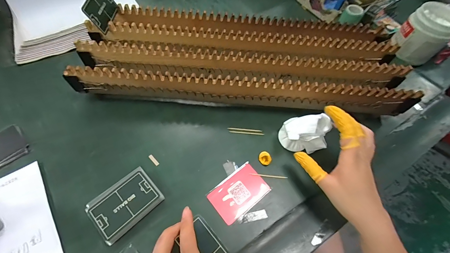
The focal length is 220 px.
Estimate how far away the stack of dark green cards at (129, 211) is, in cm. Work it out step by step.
Endpoints: (96, 227), (152, 181)
True span ≈ 10.4 cm
Apparent span = sqrt((152 - 96)^2 + (227 - 181)^2) = 72 px
Depth = focal length * true span / apparent span = 220 * 10.4 / 72 = 31.8 cm
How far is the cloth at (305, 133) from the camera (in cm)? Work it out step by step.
Endpoints: (278, 130), (330, 130)
True span ≈ 8.6 cm
Apparent span = 330 - 278 = 52 px
Depth = focal length * true span / apparent span = 220 * 8.6 / 52 = 36.4 cm
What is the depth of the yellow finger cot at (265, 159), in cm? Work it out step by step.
Endpoints: (264, 151), (264, 165)
True span ≈ 2.4 cm
Apparent span = 165 - 151 = 14 px
Depth = focal length * true span / apparent span = 220 * 2.4 / 14 = 37.7 cm
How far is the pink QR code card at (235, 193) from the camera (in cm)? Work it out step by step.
Endpoints: (217, 212), (261, 177)
True span ≈ 8.7 cm
Apparent span = sqrt((261 - 217)^2 + (212 - 177)^2) = 56 px
Depth = focal length * true span / apparent span = 220 * 8.7 / 56 = 34.2 cm
